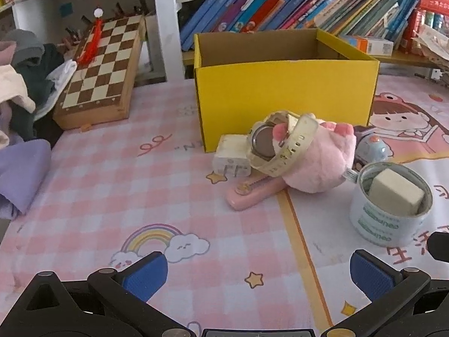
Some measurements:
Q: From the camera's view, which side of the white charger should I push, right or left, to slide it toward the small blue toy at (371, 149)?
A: left
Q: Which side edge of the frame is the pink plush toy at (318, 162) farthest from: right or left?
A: left
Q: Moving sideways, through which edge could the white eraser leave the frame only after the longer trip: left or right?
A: left
